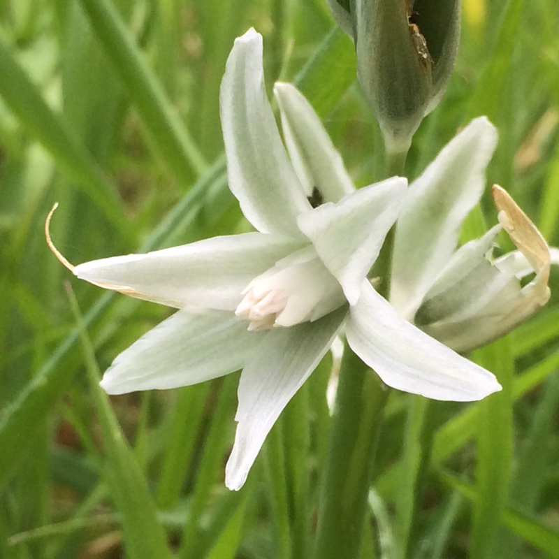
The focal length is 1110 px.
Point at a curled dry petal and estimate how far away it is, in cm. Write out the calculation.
Position in the image: (527, 249)
Edges: (497, 184), (541, 306)
Size in pixels = √((541 − 497)² + (306 − 184)²) = 130 px
True size ≈ 1.3 cm
Distance = focal length × true size / size in pixels = 1110 × 1.3 / 130 = 11.1 cm
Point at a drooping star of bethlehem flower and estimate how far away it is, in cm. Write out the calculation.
Position in the image: (278, 274)
Edges: (240, 487), (253, 33)
Size in pixels = √((253 − 240)² + (487 − 33)²) = 454 px
True size ≈ 4.6 cm
Distance = focal length × true size / size in pixels = 1110 × 4.6 / 454 = 11.2 cm
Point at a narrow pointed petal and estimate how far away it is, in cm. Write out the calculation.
Position in the image: (192, 270)
Edges: (79, 277), (299, 245)
Size in pixels = √((299 − 79)² + (277 − 245)²) = 222 px
True size ≈ 2.2 cm
Distance = focal length × true size / size in pixels = 1110 × 2.2 / 222 = 11.0 cm
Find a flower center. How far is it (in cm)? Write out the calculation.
Position in the image: (291, 293)
Edges: (236, 314), (334, 277)
Size in pixels = √((334 − 236)² + (314 − 277)²) = 105 px
True size ≈ 1.1 cm
Distance = focal length × true size / size in pixels = 1110 × 1.1 / 105 = 11.6 cm
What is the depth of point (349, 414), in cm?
12.1
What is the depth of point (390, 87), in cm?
10.9
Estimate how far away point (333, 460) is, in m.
0.12
